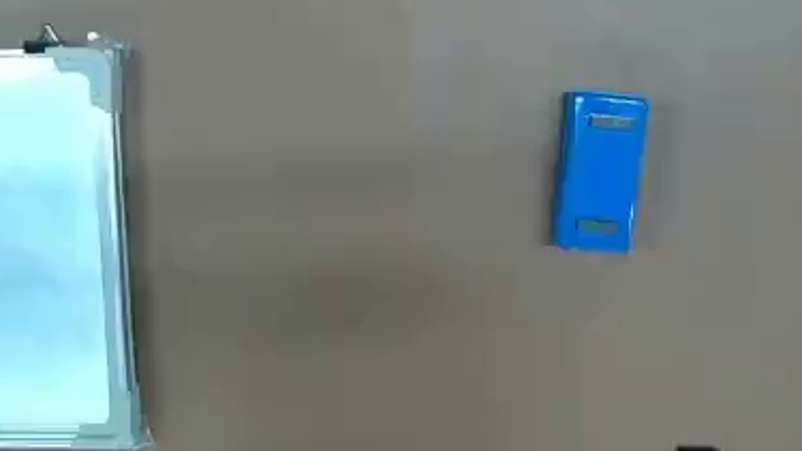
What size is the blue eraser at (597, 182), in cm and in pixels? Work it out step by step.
Real span ≈ 10.9 cm
Opposite edges: (590, 249), (608, 92)
Span in pixels = √((608 - 590)² + (249 - 92)²) = 158 px
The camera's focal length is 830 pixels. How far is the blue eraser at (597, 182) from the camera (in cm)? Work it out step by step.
Distance = focal length × real span / span in pixels = 830 × 10.9 / 158 = 57.3 cm
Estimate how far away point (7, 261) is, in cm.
60.0
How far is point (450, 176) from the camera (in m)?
0.599
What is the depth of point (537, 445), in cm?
62.5
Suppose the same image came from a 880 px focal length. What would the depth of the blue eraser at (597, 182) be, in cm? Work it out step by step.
Distance = focal length × real span / span in pixels = 880 × 10.9 / 158 = 60.7 cm
